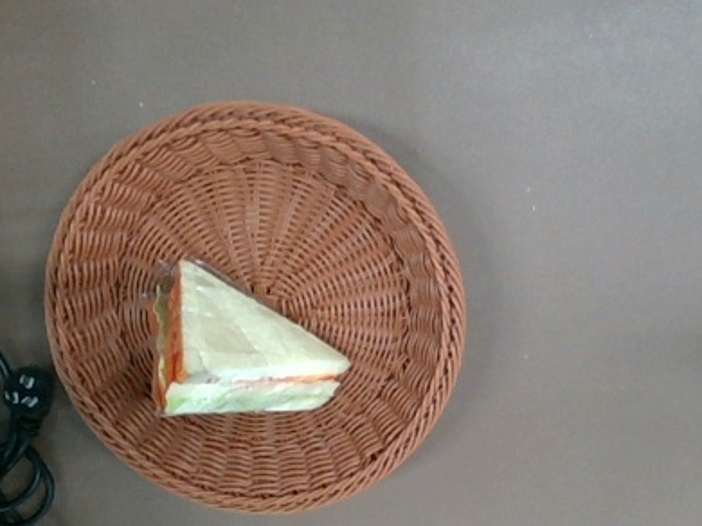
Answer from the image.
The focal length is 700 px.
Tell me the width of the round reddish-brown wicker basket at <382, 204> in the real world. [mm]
293
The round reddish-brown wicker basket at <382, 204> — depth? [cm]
48.8
